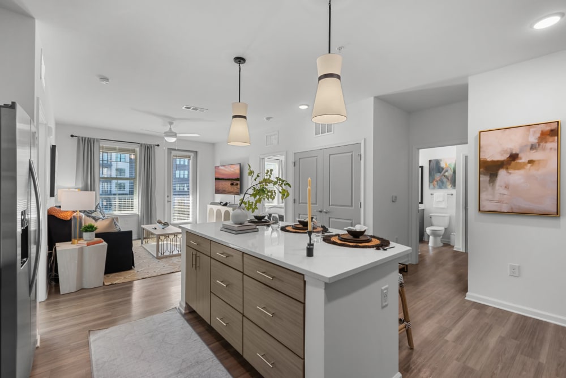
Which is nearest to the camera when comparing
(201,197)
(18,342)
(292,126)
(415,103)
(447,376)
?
(18,342)

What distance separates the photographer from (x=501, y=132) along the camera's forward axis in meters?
2.87

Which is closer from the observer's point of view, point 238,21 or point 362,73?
point 238,21

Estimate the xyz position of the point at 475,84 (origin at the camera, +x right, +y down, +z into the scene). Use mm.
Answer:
(2176, -1182, 3086)

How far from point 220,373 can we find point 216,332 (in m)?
0.55

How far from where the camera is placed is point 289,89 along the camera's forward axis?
361cm

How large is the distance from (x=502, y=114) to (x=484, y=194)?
2.81 feet

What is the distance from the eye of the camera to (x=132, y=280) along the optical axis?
3.64m

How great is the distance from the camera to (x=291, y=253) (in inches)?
64.7

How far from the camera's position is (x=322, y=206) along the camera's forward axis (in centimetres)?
453

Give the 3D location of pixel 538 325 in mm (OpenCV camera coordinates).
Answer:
(2387, 1274, 2553)

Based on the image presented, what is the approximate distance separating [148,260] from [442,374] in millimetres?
4330

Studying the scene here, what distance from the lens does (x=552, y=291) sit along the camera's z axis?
262 cm

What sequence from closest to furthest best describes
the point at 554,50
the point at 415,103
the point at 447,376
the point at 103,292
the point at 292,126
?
1. the point at 447,376
2. the point at 554,50
3. the point at 103,292
4. the point at 415,103
5. the point at 292,126

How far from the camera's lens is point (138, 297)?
3111 mm

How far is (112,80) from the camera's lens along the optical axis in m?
3.33

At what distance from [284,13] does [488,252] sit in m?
3.19

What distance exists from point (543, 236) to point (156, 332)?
375 cm

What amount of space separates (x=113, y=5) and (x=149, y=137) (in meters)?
5.21

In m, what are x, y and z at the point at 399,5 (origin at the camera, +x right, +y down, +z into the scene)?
(0.83, -1.30, 1.95)

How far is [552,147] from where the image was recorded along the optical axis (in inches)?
102

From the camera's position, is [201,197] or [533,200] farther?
[201,197]

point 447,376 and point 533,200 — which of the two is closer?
point 447,376
